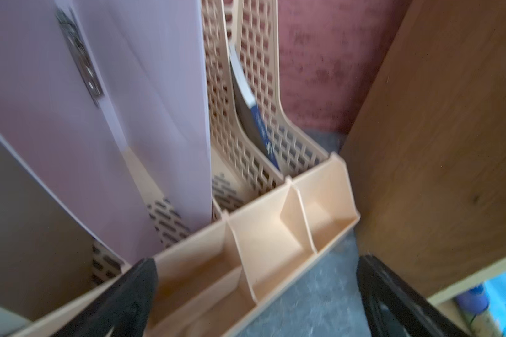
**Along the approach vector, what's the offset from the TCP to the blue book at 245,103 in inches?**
5.3 inches

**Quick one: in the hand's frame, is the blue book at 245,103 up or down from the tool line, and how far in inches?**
1.2 inches up

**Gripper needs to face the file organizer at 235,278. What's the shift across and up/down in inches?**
0.8 inches to the left; 3.8 inches down

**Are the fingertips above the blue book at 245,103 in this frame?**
no

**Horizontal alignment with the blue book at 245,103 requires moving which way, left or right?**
left

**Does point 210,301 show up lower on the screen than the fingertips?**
yes

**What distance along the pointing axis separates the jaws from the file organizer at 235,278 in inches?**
2.2 inches

